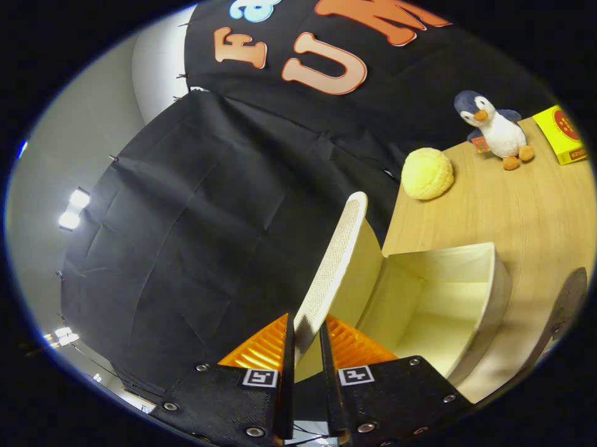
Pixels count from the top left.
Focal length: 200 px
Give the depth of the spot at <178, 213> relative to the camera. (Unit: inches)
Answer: 30.4 inches.
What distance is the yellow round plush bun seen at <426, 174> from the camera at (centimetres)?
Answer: 44.4 centimetres.
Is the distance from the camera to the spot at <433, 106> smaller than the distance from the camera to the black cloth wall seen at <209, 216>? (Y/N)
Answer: Y.
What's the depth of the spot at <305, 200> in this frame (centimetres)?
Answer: 92.0 centimetres.
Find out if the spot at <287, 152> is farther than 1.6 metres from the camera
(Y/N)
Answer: N.
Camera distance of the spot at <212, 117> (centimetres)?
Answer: 89.8 centimetres.
